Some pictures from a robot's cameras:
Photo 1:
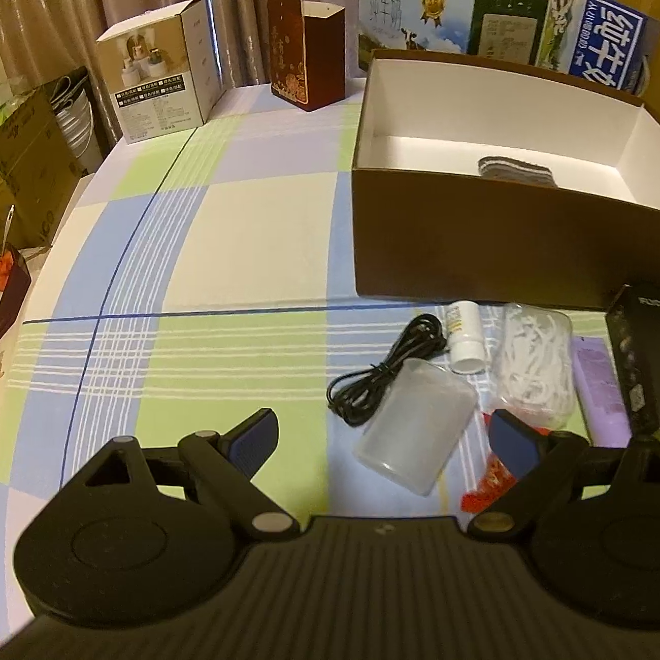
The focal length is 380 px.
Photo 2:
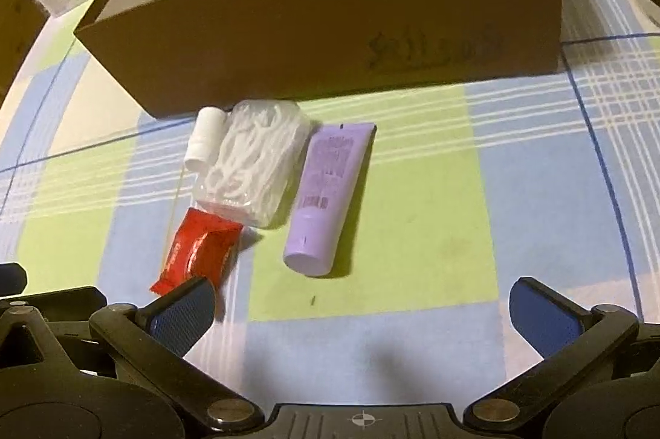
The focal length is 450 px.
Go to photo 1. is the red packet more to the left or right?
right

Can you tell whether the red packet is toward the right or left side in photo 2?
left

